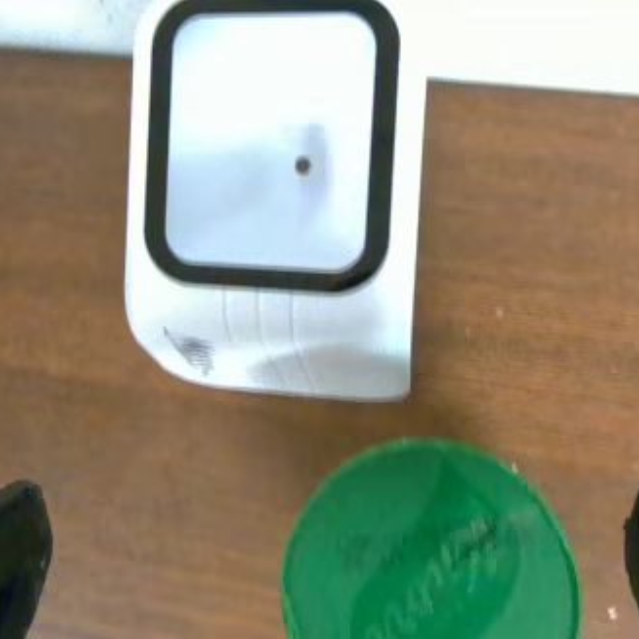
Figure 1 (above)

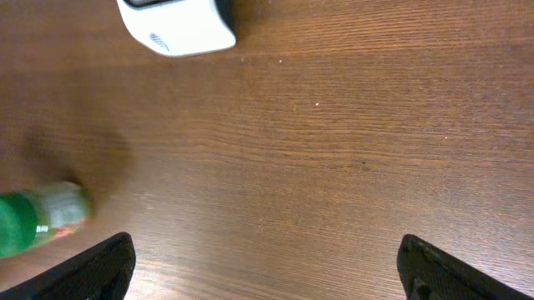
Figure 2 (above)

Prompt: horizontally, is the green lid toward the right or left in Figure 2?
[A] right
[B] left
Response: B

